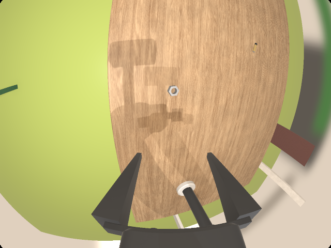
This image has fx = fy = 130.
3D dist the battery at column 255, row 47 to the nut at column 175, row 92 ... 382 millimeters
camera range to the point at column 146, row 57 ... 283 millimeters
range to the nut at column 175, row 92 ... 336 millimeters
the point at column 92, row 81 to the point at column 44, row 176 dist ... 1632 millimeters
